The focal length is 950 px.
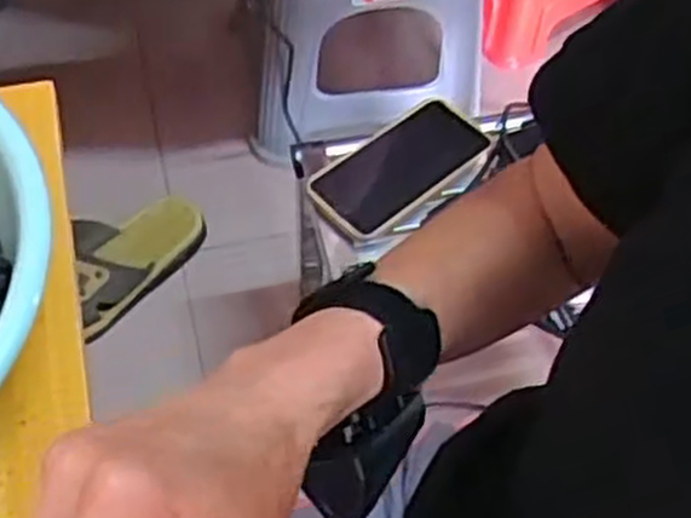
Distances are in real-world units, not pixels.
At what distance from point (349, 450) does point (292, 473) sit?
0.082 m

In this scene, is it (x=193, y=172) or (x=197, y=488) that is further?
(x=193, y=172)

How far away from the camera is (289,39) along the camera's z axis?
3.440 ft

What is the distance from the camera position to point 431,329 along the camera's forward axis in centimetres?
38.2

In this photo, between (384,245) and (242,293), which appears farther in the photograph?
(242,293)

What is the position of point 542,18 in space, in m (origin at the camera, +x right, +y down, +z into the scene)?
(0.272, -0.331, 1.317)

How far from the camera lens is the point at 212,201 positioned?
1.140m

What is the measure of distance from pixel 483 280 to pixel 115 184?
797 mm

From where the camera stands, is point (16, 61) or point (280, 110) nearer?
point (280, 110)

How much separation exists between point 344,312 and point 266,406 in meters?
0.064

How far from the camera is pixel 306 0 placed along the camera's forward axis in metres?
1.029

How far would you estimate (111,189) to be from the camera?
1.129m

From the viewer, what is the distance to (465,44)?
1.148m

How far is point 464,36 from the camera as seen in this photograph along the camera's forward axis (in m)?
1.138

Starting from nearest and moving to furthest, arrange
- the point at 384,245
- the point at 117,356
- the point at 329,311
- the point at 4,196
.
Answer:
the point at 329,311 < the point at 4,196 < the point at 384,245 < the point at 117,356

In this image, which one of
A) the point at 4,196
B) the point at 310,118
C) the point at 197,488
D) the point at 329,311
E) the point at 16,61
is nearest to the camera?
the point at 197,488

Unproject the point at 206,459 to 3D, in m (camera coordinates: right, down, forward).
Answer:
(-0.043, 0.062, 0.293)

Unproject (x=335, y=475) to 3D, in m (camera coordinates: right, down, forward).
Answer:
(-0.004, 0.088, 0.386)

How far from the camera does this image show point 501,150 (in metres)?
0.826

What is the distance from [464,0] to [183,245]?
0.433 m

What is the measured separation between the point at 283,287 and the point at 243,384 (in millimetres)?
799

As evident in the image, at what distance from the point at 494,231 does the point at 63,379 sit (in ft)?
2.396

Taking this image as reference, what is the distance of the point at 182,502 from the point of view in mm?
282
